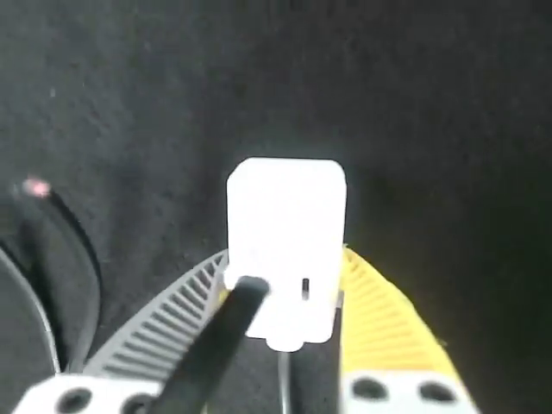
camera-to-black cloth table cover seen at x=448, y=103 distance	11.0 cm
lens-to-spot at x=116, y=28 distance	10.9 cm
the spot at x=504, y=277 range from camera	12.3 cm
